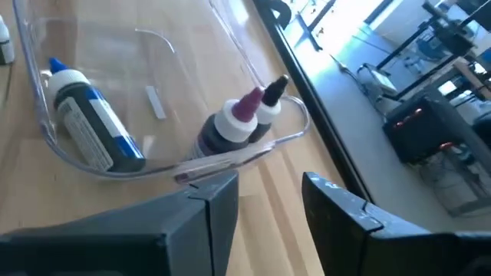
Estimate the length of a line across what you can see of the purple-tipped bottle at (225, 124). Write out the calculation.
True size: about 3.1 cm
Endpoints: (209, 116), (248, 136)
Apparent size = sqrt((248 - 209)^2 + (136 - 116)^2) = 44 px
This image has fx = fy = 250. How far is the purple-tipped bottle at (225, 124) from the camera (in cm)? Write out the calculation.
Depth = focal length * true size / apparent size = 250 * 3.1 / 44 = 17.6 cm
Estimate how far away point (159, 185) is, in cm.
21.7
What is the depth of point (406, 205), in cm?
202.5
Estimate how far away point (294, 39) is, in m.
2.745
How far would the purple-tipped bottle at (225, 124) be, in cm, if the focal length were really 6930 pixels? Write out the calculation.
Depth = focal length * true size / apparent size = 6930 * 3.1 / 44 = 488.2 cm
